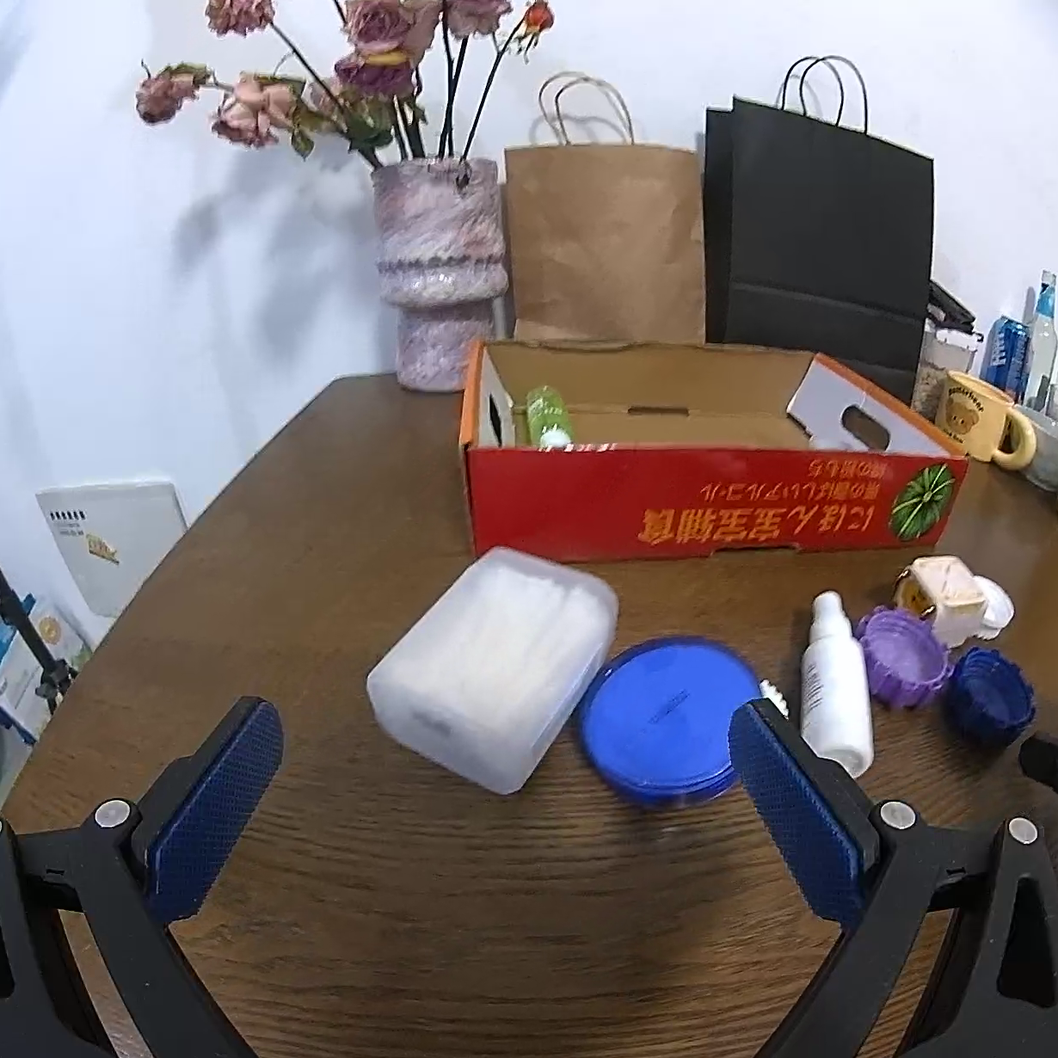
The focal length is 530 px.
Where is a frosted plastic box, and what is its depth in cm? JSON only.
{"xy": [481, 685], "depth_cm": 16.8}
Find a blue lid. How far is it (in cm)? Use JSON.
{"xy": [658, 712], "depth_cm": 17.0}
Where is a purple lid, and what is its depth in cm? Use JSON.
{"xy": [906, 661], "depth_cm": 18.8}
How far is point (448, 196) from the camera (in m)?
0.395
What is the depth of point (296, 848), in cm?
15.2
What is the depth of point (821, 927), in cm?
11.4
